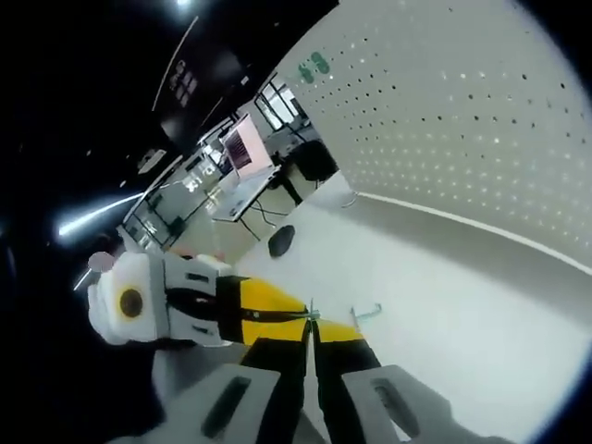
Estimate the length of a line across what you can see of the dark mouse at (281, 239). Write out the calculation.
Actual size ≈ 9.7 cm
Edges: (269, 253), (294, 227)
Apparent size = sqrt((294 - 269)^2 + (253 - 227)^2) = 36 px
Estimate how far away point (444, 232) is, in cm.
26.7
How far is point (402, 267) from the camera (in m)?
0.27
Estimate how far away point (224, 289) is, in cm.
13.1
